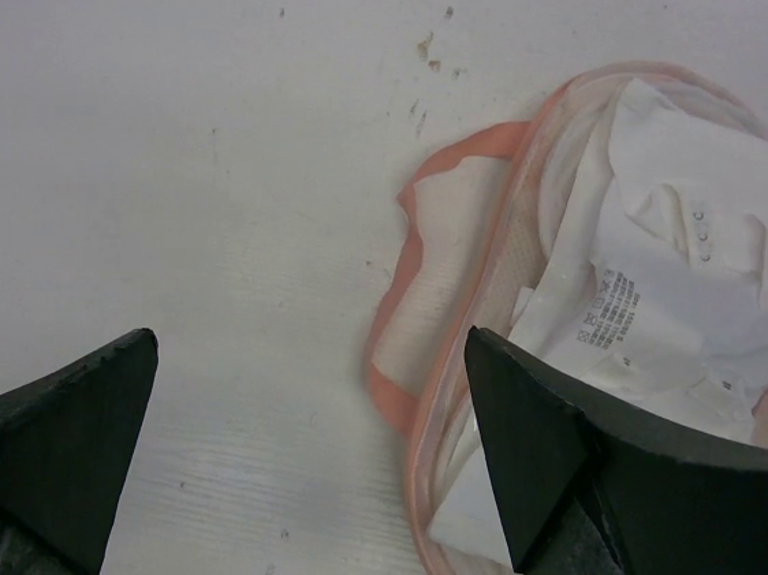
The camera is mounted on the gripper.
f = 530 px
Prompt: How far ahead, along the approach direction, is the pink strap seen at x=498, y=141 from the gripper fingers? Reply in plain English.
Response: Depth-wise, along the approach, the pink strap seen at x=498, y=141 lies in front of the fingers by 17.8 cm.

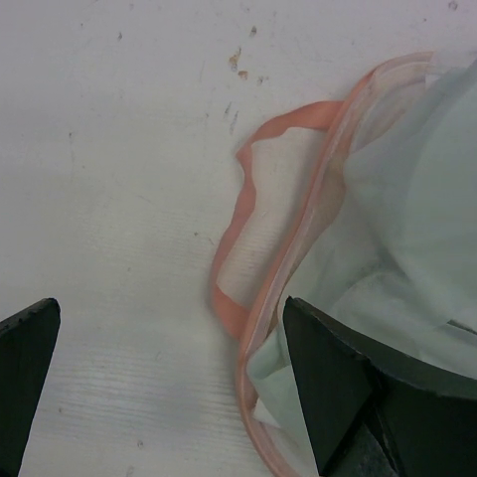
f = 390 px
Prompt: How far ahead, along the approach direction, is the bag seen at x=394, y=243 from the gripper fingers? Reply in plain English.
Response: Depth-wise, along the approach, the bag seen at x=394, y=243 lies in front of the fingers by 5.2 cm.

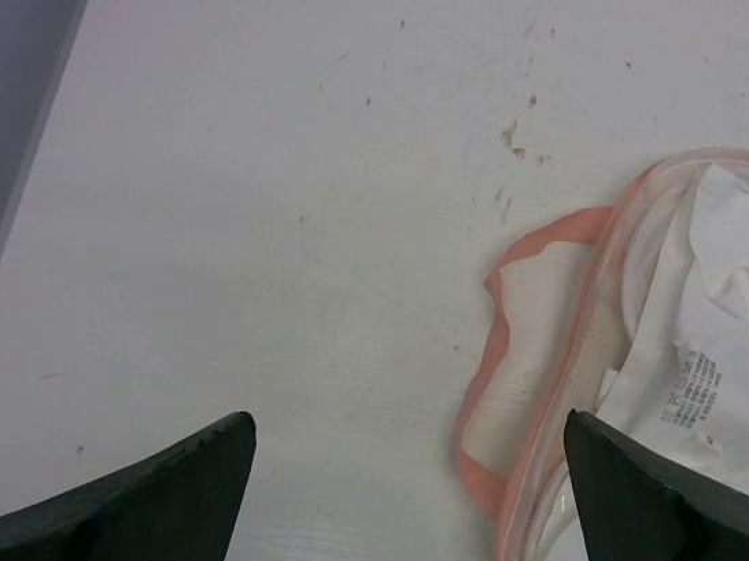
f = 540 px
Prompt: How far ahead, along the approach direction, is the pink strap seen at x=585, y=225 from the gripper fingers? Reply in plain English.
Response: Depth-wise, along the approach, the pink strap seen at x=585, y=225 lies in front of the fingers by 18.3 cm.

